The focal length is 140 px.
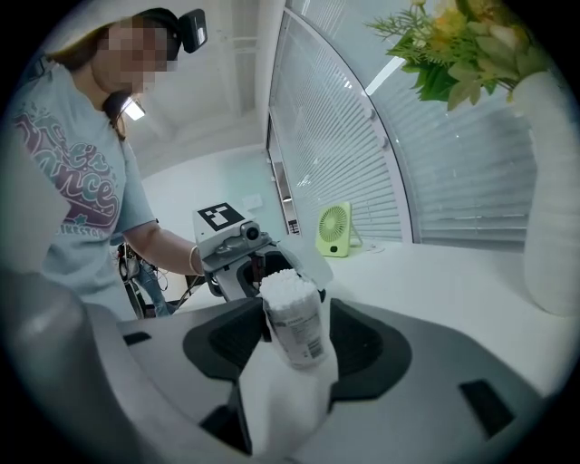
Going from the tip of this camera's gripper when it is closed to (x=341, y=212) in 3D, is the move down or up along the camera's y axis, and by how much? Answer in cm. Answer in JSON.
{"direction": "up", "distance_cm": 11.5}

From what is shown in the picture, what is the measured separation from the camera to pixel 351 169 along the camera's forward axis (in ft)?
1.537

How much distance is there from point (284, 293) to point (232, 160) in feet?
8.470

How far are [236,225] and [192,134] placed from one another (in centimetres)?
318.4

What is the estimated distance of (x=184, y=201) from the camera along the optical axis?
192.1 cm

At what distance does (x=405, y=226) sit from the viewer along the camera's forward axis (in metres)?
0.301

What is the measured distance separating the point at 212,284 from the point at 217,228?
0.073m

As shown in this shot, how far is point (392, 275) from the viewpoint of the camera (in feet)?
0.633

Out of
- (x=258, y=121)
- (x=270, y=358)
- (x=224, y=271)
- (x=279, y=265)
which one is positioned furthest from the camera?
(x=258, y=121)

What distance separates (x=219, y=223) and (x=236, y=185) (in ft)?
7.295

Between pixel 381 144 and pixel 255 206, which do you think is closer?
pixel 381 144

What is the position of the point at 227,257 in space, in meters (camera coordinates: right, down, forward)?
(-0.085, 0.031, 0.163)

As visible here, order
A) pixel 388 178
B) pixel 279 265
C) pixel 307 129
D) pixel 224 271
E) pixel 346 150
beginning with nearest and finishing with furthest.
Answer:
pixel 224 271
pixel 279 265
pixel 388 178
pixel 346 150
pixel 307 129

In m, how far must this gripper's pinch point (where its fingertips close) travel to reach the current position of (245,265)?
0.078

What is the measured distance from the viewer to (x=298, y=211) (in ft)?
4.130

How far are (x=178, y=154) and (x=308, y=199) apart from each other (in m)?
2.714

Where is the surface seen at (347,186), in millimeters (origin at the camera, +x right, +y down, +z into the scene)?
(219, -194, 518)

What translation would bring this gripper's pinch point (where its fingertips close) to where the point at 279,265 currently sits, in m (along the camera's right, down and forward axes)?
(-0.013, -0.009, 0.080)

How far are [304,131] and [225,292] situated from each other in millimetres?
922

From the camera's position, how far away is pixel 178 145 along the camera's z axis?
1860 millimetres

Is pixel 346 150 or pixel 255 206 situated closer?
pixel 346 150

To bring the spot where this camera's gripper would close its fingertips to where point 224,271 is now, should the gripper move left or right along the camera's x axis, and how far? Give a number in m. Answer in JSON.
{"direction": "left", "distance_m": 0.077}

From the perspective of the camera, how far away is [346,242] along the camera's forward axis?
34.9 cm

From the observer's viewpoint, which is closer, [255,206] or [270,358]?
[270,358]

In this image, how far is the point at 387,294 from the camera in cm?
15.3

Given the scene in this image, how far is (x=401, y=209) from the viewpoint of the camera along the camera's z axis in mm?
303

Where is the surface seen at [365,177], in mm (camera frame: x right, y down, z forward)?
(243, -192, 410)
